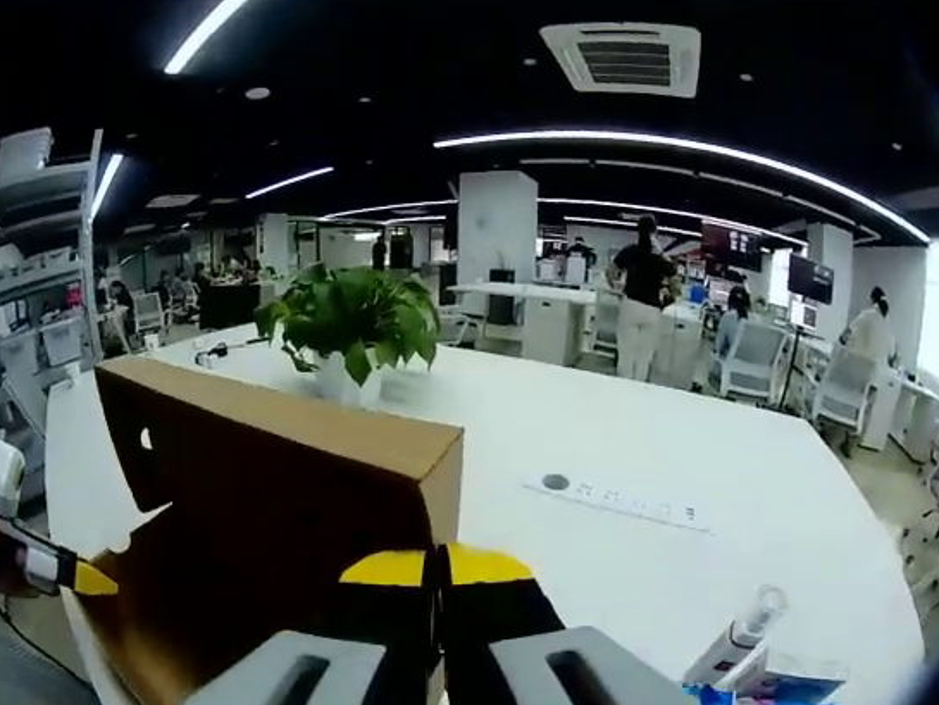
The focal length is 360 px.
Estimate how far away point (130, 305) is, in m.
3.68
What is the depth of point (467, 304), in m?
4.34
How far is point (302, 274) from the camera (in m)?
0.65
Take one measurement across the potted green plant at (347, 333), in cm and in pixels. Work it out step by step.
True span ≈ 26.4 cm
Opposite edges: (311, 371), (404, 277)
Span in the image = √((404 - 311)² + (371 - 277)²) = 132 px
